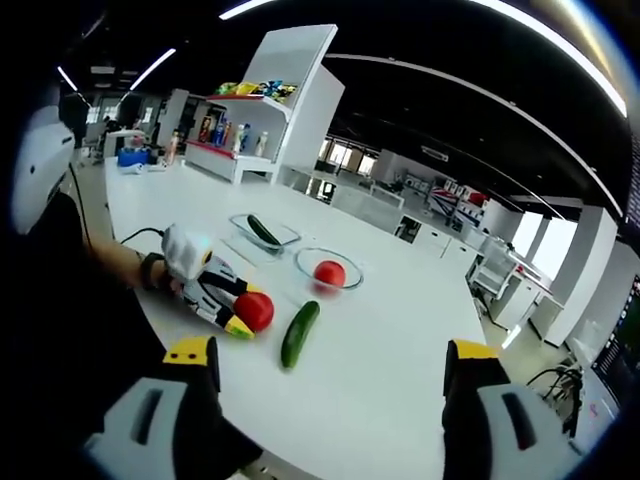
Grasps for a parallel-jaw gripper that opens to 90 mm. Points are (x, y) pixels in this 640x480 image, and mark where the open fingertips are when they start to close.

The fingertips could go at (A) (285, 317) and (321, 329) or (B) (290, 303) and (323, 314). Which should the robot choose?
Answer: A

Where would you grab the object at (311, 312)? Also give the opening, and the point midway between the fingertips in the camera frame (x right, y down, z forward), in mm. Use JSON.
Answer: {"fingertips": [[283, 326], [312, 339]], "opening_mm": 55, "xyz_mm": [-62, 159, 336]}

